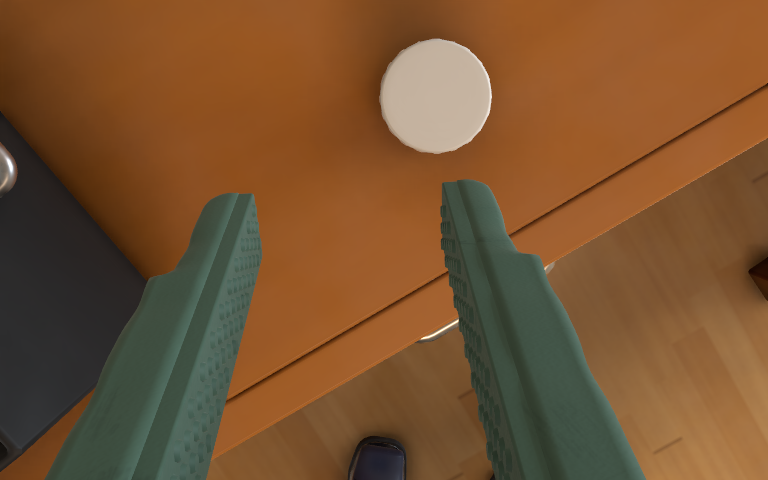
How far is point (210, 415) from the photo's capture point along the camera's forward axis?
111 millimetres

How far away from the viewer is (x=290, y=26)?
28.7 cm

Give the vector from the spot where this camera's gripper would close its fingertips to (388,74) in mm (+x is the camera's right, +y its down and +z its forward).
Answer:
(9, -51, 73)

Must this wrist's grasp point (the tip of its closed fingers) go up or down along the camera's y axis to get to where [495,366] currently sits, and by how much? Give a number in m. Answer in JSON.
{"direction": "down", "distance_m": 0.023}

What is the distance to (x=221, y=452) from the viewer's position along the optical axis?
0.317 meters

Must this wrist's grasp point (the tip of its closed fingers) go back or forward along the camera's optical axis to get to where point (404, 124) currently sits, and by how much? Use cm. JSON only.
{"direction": "forward", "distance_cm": 7.6}

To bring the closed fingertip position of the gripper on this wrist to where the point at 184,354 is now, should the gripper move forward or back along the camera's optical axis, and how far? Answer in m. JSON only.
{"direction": "back", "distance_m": 0.060}

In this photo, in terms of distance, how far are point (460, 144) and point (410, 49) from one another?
0.119ft

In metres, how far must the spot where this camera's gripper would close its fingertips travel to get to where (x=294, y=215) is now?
0.135

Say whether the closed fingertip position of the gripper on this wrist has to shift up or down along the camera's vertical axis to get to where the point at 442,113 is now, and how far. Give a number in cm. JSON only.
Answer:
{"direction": "up", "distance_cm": 3.8}

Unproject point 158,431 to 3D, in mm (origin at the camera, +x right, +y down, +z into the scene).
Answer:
(-30, 25, 93)

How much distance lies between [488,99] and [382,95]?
36 millimetres

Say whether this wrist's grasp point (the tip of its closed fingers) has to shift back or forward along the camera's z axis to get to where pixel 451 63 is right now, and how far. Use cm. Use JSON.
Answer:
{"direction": "forward", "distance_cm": 7.2}

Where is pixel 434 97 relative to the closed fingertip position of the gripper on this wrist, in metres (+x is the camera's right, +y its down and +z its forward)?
(0.025, -0.044, 0.074)

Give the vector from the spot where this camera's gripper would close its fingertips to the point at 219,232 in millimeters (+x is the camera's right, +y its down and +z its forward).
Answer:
(-25, 3, -23)

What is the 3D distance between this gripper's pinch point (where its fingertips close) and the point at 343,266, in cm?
13.6

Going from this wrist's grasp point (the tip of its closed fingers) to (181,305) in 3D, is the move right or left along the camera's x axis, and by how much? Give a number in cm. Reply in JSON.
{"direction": "left", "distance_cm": 2.6}

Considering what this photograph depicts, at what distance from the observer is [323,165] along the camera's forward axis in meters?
0.296

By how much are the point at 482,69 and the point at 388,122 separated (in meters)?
0.036

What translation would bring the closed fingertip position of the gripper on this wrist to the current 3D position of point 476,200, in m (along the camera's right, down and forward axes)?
(0.028, -0.004, -0.016)
